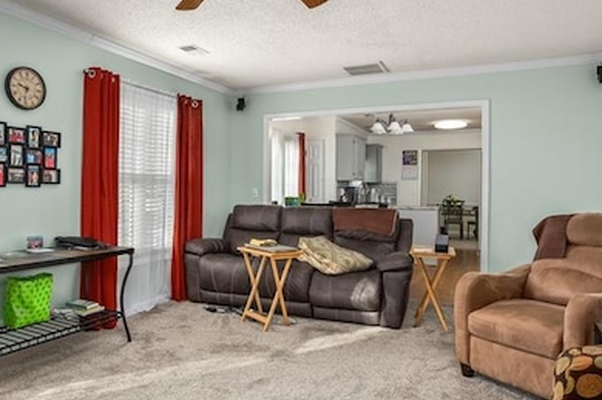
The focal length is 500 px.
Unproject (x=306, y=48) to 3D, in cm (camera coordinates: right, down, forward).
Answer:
(4, -135, 448)

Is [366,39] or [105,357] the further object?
[366,39]

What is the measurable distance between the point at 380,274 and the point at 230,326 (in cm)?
133

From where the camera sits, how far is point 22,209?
3.40 metres

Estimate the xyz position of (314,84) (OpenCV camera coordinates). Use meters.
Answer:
(0.13, -1.34, 5.82)

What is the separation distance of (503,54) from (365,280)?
245cm

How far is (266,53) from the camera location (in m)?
4.59

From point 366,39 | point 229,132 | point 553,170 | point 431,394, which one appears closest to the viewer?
point 431,394

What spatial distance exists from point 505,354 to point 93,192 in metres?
3.11

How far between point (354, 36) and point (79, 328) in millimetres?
3042

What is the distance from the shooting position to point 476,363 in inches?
122

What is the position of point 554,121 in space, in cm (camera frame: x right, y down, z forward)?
(239, -75, 502)

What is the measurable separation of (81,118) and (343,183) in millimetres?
5868

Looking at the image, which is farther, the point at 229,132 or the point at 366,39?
the point at 229,132

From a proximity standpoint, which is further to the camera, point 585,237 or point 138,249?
point 138,249

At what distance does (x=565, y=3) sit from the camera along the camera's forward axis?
139 inches

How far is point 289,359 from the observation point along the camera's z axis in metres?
3.39

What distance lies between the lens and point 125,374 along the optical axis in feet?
9.79

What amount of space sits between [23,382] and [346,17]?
3210mm

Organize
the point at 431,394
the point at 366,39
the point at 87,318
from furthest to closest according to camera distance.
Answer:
the point at 366,39 → the point at 87,318 → the point at 431,394

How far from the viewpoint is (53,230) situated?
3.67 meters

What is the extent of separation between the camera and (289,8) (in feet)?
11.5

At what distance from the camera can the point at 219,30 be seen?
3.92 meters
